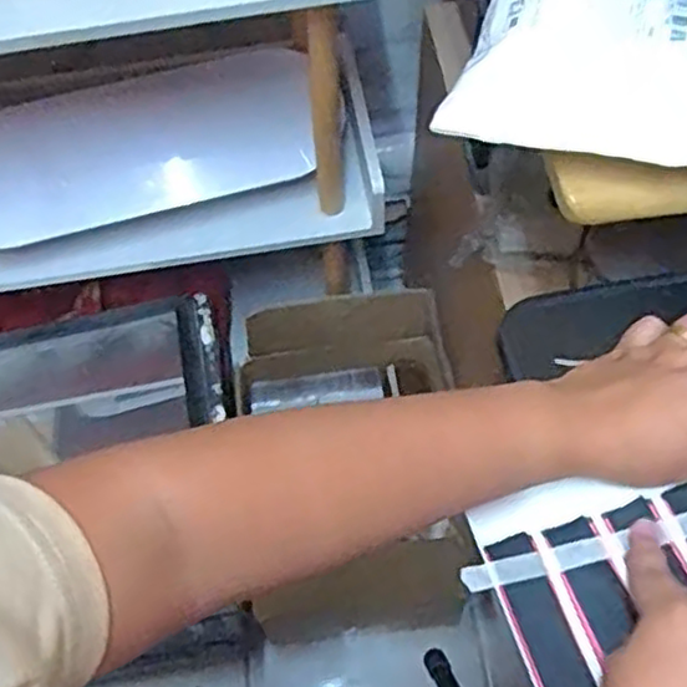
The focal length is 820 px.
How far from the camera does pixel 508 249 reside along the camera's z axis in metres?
0.69

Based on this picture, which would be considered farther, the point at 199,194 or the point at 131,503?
the point at 199,194

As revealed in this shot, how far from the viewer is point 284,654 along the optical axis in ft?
3.48

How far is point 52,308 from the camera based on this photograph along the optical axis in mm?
1002

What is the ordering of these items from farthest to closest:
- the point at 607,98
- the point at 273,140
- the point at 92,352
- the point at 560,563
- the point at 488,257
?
1. the point at 92,352
2. the point at 273,140
3. the point at 488,257
4. the point at 607,98
5. the point at 560,563

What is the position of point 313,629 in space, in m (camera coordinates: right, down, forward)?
(-0.039, 0.363, 1.065)

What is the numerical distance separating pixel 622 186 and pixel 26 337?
71.6 centimetres

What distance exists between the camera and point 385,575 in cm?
106.0

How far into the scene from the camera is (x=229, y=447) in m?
0.35

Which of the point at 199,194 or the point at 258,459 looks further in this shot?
the point at 199,194

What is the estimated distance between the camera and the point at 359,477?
36.4 cm

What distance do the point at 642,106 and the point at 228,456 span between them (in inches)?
12.37

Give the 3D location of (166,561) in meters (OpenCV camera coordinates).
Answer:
(-0.068, 0.084, 0.318)

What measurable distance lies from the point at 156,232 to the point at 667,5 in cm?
54.5

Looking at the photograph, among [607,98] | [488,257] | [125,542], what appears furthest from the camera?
[488,257]

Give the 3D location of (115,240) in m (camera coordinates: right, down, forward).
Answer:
(-0.239, -0.107, 0.840)

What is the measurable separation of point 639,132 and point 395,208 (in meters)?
0.68

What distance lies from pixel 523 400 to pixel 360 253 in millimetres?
569

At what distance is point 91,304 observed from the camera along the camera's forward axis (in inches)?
39.92

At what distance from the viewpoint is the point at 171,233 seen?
0.85 metres

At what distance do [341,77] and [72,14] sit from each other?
11.17 inches

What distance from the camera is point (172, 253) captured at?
2.823ft

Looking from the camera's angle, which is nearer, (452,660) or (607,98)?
(607,98)
